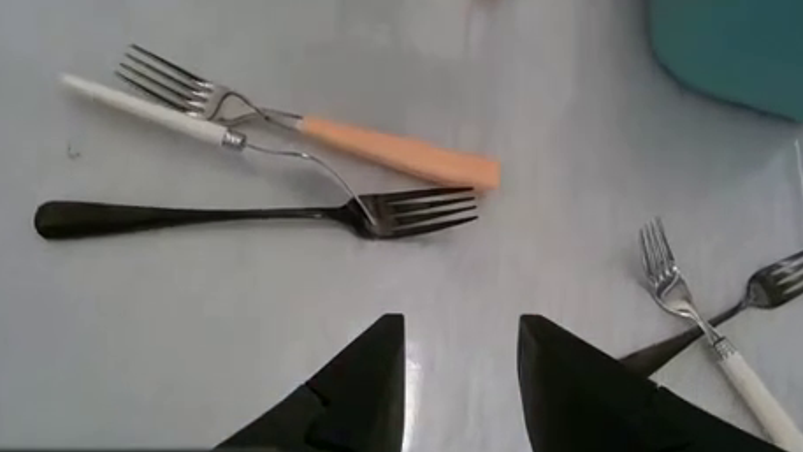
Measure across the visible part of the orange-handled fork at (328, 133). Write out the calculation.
Real span ≈ 20.7 cm
Opposite edges: (120, 66), (496, 187)
Apparent span = sqrt((496 - 120)^2 + (187 - 66)^2) = 395 px
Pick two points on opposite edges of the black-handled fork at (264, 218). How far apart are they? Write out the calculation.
Real span ≈ 21.0 cm
Opposite edges: (35, 226), (471, 211)
Apparent span = sqrt((471 - 35)^2 + (226 - 211)^2) = 436 px
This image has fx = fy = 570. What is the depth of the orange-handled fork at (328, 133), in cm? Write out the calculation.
Distance = focal length * real span / apparent span = 570 * 20.7 / 395 = 29.9 cm
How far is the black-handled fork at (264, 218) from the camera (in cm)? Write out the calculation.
Distance = focal length * real span / apparent span = 570 * 21.0 / 436 = 27.5 cm
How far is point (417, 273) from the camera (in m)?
0.30
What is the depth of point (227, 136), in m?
0.28
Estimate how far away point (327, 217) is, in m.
0.29
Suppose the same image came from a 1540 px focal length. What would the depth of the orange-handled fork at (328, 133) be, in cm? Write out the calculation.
Distance = focal length * real span / apparent span = 1540 * 20.7 / 395 = 80.7 cm
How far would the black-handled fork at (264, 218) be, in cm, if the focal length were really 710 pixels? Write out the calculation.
Distance = focal length * real span / apparent span = 710 * 21.0 / 436 = 34.2 cm
